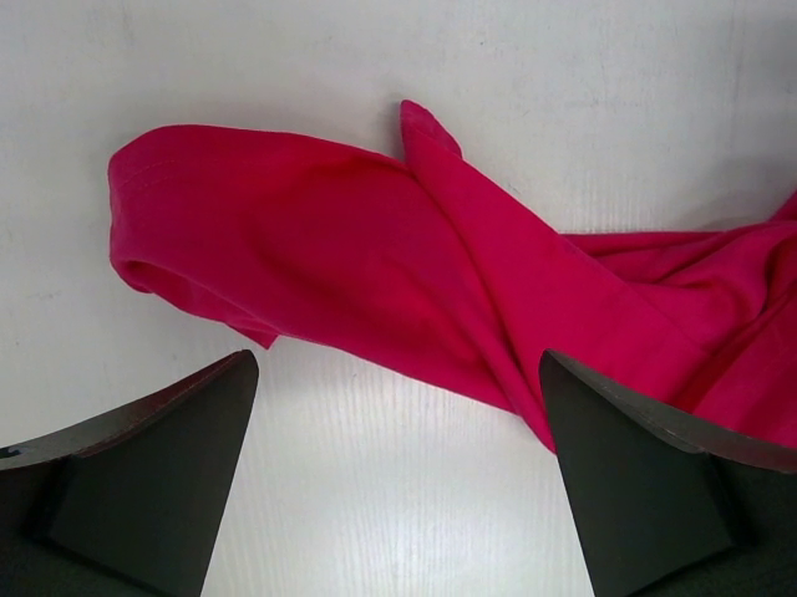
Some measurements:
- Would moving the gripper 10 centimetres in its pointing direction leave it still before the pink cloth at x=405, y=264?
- No
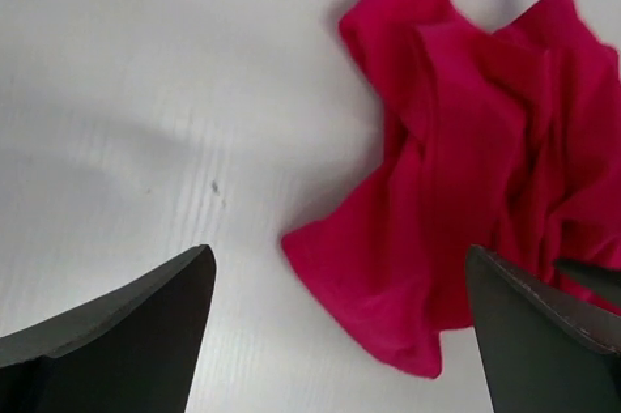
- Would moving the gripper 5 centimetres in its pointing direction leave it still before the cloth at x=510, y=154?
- Yes
